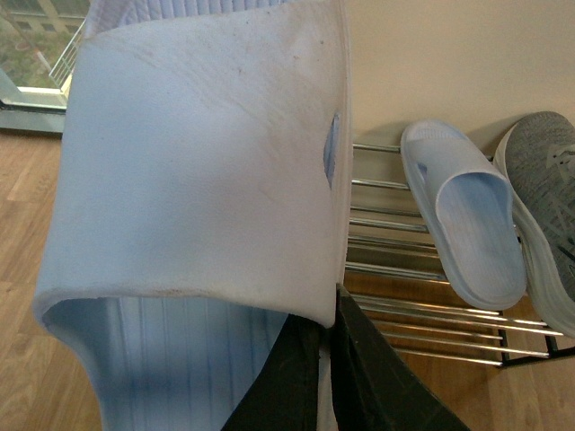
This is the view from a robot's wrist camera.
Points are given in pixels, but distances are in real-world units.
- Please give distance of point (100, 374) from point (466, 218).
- Around 37.6 cm.
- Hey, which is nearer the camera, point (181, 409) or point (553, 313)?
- Point (181, 409).
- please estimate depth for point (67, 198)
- Around 7.7 cm.
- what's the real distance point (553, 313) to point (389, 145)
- Around 27.3 cm.
